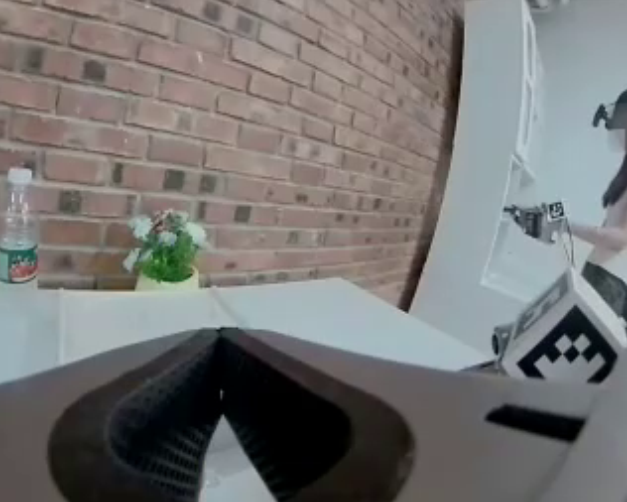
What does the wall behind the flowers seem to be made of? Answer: Reddish bricks
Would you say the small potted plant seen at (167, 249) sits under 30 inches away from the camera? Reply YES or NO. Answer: YES.
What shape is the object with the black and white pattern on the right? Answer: It is shaped like a cube.
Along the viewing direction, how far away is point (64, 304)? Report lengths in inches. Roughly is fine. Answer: 11 inches.
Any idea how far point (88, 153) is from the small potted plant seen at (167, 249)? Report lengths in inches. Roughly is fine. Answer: 9 inches.
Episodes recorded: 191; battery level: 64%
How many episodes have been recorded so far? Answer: 191 episodes
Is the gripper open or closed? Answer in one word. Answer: Closed
